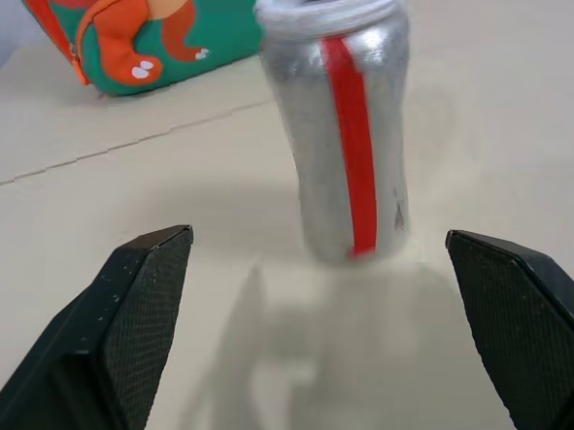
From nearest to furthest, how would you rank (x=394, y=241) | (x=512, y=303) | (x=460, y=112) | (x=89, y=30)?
(x=512, y=303) → (x=394, y=241) → (x=460, y=112) → (x=89, y=30)

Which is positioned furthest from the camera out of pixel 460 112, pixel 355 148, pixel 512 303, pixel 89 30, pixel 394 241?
pixel 89 30

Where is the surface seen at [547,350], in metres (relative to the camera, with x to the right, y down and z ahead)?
(0.044, 0.023, 0.063)

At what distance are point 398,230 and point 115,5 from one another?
292mm

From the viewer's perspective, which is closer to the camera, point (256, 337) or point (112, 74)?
point (256, 337)

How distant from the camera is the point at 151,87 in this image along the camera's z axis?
1.210ft

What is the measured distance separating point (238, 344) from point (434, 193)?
11.4 cm

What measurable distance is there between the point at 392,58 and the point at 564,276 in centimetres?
7.4

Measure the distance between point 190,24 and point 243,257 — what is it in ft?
0.840

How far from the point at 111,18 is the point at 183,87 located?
0.253 feet

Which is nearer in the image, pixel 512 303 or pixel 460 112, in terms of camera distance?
pixel 512 303

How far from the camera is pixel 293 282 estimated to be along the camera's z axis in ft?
0.548

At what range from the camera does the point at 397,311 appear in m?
0.146

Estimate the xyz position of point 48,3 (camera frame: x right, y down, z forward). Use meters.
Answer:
(-0.189, -0.167, 0.302)

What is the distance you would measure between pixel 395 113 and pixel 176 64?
0.961 feet

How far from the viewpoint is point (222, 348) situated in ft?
0.507

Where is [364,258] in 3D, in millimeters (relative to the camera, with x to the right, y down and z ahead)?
(34, 19, 165)

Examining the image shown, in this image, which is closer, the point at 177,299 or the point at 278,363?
the point at 177,299

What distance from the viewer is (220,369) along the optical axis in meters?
0.149

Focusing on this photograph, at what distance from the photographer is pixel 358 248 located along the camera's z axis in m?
0.166

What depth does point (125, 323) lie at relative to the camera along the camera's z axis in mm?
64

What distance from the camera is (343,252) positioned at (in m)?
0.169

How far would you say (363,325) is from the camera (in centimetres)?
14.6
